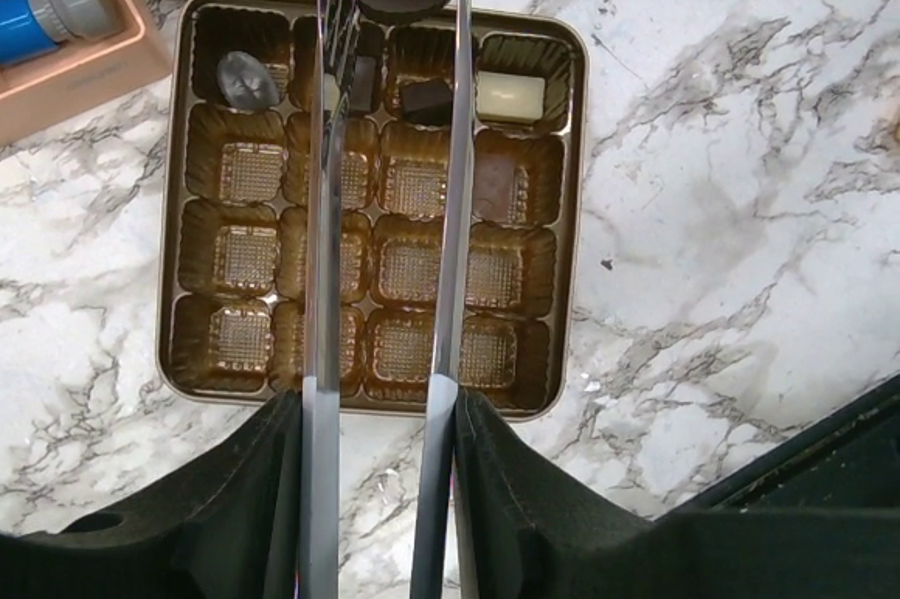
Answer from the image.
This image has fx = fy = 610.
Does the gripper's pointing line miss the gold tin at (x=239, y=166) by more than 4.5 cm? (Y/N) Y
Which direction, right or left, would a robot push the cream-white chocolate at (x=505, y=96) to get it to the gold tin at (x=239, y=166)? left
